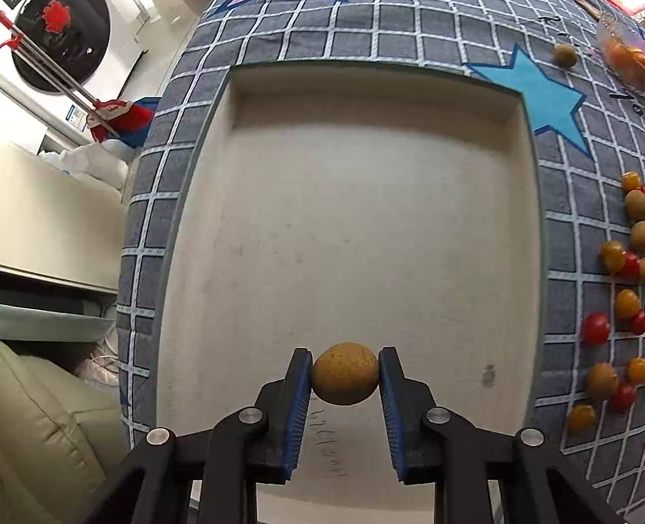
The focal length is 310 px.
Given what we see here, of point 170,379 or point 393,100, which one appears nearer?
point 170,379

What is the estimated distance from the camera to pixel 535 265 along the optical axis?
0.14m

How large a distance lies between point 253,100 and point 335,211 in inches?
4.48

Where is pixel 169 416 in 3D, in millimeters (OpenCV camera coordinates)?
(-95, 92, 155)

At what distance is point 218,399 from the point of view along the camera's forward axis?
0.557ft

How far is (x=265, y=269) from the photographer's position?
0.596ft

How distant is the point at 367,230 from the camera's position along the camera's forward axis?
17.9 cm

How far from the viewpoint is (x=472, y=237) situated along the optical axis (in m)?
0.17

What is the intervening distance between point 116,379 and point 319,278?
0.92 metres

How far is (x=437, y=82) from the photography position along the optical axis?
17.1cm

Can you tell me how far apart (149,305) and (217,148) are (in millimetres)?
115

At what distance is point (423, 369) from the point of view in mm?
159

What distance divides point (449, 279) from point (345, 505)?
0.506 ft

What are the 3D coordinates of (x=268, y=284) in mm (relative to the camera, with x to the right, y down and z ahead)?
(-32, 13, 180)

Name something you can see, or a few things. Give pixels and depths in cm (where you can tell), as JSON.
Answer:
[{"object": "sofa", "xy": [31, 415]}, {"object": "brown longan", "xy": [345, 372], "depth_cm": 10.2}, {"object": "beige tray", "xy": [352, 215], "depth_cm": 18.2}, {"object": "washing machine", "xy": [61, 34]}]

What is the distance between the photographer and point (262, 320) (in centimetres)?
17.6

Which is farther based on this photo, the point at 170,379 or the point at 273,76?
the point at 273,76

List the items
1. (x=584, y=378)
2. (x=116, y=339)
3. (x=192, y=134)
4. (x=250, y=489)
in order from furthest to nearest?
(x=116, y=339) → (x=192, y=134) → (x=584, y=378) → (x=250, y=489)
